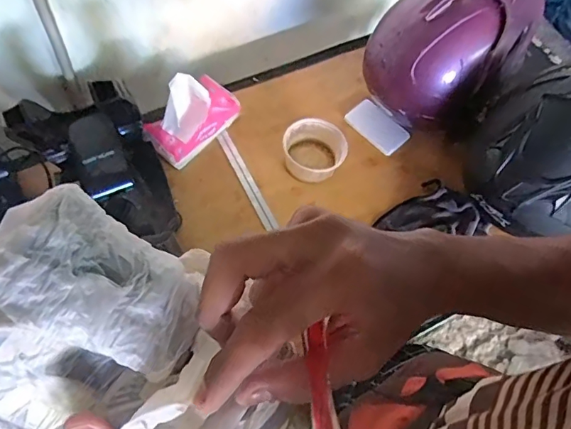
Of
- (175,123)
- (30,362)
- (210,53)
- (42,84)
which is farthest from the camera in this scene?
(210,53)

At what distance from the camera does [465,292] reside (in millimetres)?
295

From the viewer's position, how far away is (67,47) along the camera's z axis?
820 mm

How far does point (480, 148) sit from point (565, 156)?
0.114m

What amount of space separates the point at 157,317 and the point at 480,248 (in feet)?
0.665

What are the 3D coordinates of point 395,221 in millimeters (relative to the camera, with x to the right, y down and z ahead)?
(203, 14, 851)

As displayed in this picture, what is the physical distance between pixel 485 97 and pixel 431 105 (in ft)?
0.374

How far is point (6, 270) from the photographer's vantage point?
0.629 feet

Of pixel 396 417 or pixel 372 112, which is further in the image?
pixel 372 112

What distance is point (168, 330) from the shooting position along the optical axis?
0.226 m

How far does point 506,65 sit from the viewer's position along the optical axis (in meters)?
0.816

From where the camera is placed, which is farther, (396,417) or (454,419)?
(396,417)

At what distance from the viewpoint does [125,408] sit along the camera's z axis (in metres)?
0.216

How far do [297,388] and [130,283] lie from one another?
0.302 ft

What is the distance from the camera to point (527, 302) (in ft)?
1.069

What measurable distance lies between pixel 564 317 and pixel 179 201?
0.637 metres

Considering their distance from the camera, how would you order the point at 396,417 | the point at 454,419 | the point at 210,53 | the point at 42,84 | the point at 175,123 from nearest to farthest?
the point at 454,419 < the point at 396,417 < the point at 175,123 < the point at 42,84 < the point at 210,53

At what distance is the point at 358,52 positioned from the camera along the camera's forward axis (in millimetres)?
984

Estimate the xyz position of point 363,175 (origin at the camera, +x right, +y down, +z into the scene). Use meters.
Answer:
(0.146, -0.074, 0.872)

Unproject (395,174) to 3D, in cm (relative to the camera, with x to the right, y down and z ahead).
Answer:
(20.8, -7.6, 87.8)

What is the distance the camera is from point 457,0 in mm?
722

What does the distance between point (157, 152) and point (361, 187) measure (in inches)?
15.11

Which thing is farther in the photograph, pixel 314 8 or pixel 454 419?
pixel 314 8
